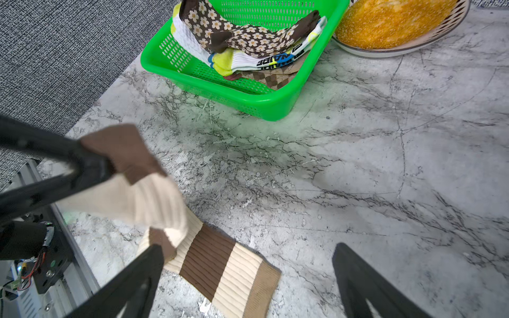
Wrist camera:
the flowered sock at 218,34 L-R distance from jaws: 6.1 centimetres left
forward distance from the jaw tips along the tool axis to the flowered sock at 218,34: 34.5 centimetres
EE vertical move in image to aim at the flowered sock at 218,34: up
